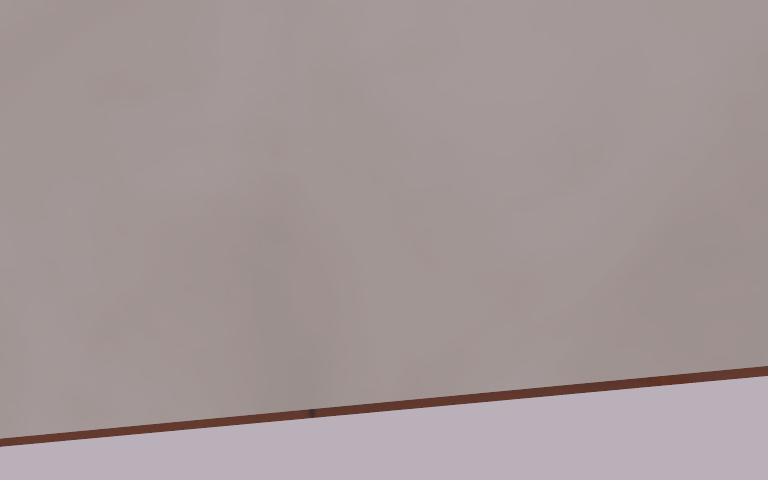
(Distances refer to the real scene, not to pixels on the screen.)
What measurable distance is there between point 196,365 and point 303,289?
6.48 inches

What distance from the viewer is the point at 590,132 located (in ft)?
1.829

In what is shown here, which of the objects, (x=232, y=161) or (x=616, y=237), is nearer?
(x=616, y=237)

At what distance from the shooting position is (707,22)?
1.758 ft

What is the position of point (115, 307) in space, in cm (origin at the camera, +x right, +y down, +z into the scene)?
(-32.9, 8.3, 64.0)

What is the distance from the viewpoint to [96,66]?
2.036 ft

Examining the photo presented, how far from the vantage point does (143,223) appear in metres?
0.628

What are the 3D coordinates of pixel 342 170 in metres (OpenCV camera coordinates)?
(-0.047, -0.079, 0.593)

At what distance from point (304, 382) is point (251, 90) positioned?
34.5 centimetres

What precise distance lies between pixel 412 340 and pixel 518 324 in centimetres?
12.0

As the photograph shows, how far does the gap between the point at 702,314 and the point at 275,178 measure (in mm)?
490

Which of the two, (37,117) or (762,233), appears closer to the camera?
(762,233)

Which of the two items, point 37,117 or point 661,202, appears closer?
point 661,202

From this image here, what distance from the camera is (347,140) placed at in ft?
1.936

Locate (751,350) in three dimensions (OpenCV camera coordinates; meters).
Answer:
(0.389, 0.117, 0.553)

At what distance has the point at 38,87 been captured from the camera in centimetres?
63.2

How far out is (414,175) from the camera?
58.4cm

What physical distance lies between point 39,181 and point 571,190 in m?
0.629

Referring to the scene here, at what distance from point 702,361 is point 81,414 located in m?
0.733

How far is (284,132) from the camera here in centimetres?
59.8

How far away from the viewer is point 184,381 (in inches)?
25.03
